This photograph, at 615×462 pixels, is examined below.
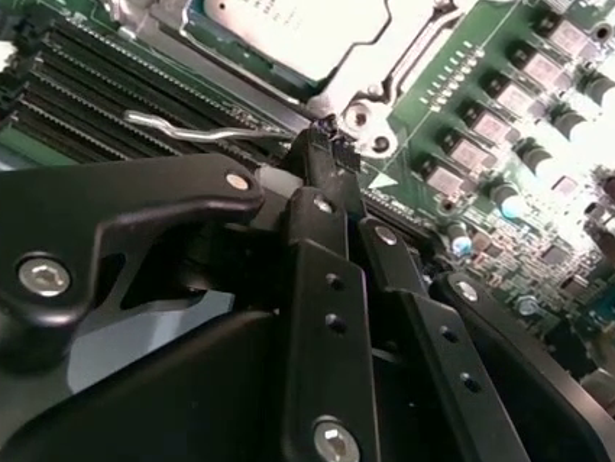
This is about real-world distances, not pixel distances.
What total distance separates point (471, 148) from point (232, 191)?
89 mm

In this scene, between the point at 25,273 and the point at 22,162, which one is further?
the point at 22,162

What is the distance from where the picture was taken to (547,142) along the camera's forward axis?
177 millimetres

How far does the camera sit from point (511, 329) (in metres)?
0.114

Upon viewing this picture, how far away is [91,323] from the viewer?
0.090m

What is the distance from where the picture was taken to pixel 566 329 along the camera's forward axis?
0.697ft

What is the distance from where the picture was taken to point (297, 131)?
0.171 m

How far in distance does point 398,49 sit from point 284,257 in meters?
0.080

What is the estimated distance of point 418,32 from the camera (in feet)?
0.497

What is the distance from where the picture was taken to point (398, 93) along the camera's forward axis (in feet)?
0.530

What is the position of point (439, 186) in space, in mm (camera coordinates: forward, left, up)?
(176, -40, 14)

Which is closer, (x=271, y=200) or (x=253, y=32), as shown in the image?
(x=271, y=200)

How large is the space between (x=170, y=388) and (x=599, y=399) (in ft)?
0.582

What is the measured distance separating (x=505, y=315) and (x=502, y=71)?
0.079 meters

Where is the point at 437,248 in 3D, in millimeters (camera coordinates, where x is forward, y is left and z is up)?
(189, -42, -5)

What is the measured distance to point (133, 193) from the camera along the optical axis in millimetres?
93

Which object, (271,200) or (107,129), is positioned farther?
(107,129)

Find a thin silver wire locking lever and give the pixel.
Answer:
(194, 133)
